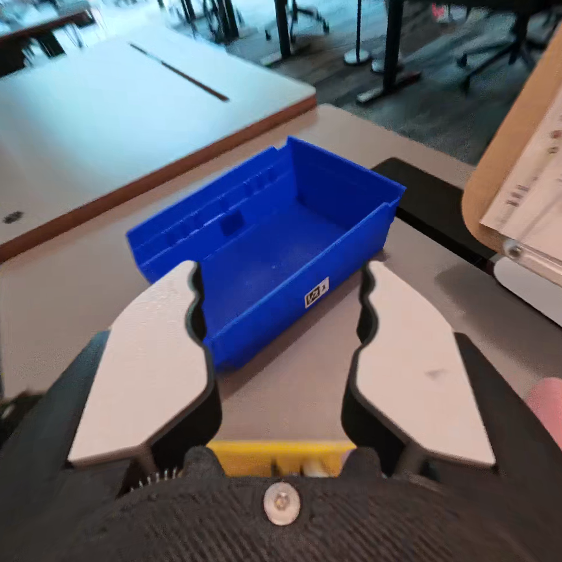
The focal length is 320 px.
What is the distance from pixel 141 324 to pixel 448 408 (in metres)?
0.08

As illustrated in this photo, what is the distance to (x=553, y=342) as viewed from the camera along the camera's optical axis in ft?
1.11

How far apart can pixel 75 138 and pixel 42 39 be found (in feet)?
6.91

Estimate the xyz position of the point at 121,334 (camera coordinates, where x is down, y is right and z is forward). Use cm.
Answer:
(1.5, -4.4, 8.8)

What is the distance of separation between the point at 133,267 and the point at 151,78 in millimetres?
799

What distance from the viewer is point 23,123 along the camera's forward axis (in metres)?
0.93

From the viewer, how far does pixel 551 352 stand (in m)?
0.33

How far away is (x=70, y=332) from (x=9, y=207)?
1.277 ft

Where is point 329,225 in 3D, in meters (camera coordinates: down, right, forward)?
(-0.087, 0.077, 0.497)

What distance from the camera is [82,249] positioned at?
1.837ft

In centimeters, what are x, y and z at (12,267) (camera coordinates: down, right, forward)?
(-2.4, -46.8, 55.7)

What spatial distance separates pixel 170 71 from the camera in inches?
39.54

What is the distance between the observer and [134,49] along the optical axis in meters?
1.23

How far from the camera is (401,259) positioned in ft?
1.44

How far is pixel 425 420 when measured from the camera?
0.07 metres

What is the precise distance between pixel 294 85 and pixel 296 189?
1.349ft

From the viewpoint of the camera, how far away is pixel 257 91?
2.614 feet
